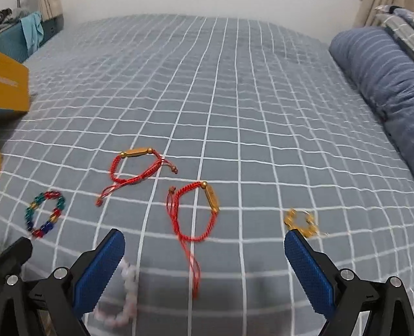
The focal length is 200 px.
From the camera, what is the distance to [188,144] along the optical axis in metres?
0.284

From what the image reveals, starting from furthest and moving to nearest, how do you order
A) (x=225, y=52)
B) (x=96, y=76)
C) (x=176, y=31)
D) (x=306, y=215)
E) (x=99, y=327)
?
(x=176, y=31) → (x=225, y=52) → (x=96, y=76) → (x=306, y=215) → (x=99, y=327)

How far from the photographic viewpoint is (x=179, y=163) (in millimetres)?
256

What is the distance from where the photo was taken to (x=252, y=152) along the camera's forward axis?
27.9cm

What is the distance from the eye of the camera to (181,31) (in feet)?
2.240

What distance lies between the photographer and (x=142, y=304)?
140 millimetres

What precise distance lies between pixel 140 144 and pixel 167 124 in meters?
0.062

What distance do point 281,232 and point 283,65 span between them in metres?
0.582

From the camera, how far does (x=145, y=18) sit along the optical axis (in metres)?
0.756

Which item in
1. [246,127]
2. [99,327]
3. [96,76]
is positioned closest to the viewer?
[99,327]

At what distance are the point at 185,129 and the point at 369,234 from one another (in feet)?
1.020

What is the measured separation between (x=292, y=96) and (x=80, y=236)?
1.607 feet

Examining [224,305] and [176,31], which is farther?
[176,31]

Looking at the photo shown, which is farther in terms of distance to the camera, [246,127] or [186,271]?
[246,127]

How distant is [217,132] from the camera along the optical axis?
0.307 meters

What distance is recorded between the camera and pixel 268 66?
0.544m

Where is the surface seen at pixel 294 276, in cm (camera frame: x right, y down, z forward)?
(8.7, 10.7, 16.5)

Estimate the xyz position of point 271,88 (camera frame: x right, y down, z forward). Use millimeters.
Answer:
(155, -194, 443)

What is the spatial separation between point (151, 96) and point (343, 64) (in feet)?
2.487

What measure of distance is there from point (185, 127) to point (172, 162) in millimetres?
80

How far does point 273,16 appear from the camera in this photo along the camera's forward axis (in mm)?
731

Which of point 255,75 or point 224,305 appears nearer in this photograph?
point 224,305

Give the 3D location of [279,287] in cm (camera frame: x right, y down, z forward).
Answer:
(7.0, 11.3, 15.8)
